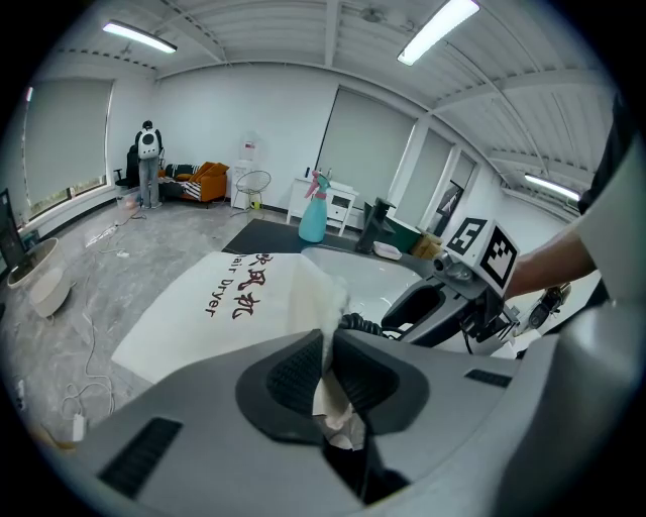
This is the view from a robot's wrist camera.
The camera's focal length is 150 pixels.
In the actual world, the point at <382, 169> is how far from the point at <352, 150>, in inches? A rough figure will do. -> 25 inches.
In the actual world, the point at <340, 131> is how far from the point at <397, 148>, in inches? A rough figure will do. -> 43 inches.
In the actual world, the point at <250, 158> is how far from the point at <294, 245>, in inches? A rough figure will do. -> 103 inches.
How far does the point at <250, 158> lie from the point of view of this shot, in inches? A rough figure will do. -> 84 inches.
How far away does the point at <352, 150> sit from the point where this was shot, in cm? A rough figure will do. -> 235 centimeters.
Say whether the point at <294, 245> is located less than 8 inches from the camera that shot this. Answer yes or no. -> No.
